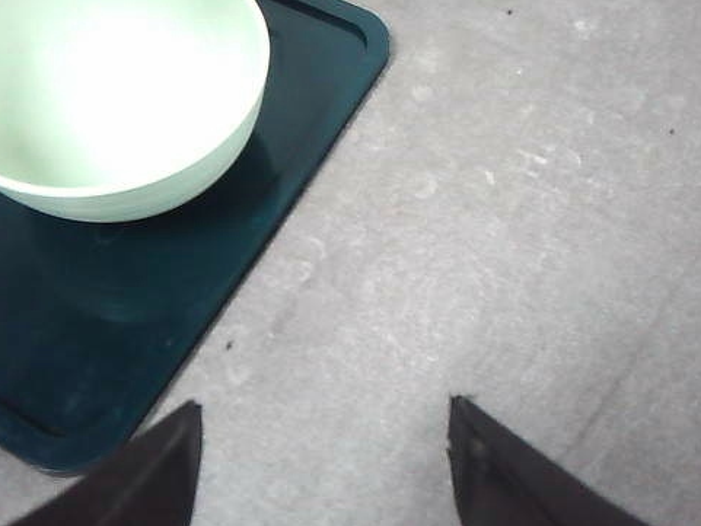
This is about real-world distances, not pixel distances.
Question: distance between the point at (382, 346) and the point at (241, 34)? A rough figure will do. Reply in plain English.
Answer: About 14 cm apart.

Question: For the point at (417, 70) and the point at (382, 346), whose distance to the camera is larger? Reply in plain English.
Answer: The point at (417, 70) sits farther back.

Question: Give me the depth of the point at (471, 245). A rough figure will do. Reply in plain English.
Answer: I'd estimate 30 cm.

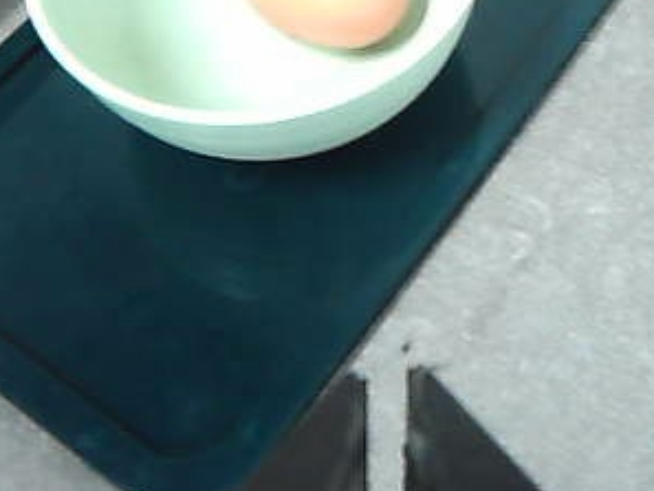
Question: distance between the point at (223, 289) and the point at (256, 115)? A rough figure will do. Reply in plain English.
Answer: About 6 cm apart.

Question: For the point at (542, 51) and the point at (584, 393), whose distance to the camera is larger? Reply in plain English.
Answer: The point at (542, 51) sits farther back.

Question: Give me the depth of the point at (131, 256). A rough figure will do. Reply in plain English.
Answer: I'd estimate 31 cm.

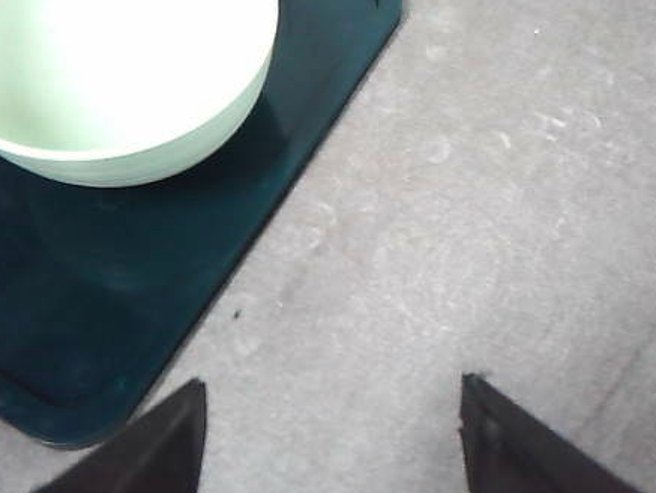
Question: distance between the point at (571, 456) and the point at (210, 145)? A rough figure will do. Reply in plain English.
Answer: About 19 cm apart.

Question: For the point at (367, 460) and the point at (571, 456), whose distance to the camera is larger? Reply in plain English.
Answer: The point at (367, 460) sits farther back.

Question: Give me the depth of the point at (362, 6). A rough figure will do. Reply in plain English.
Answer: I'd estimate 34 cm.

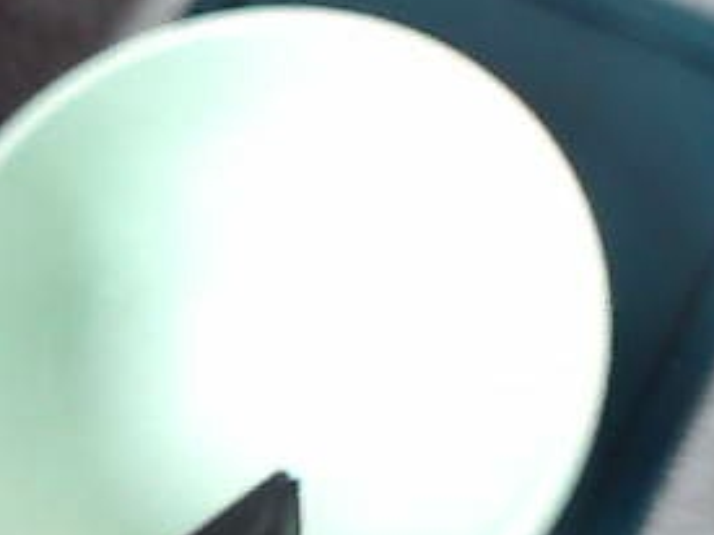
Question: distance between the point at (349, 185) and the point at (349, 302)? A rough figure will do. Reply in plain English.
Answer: About 3 cm apart.

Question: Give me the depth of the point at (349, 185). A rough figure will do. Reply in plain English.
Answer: I'd estimate 27 cm.

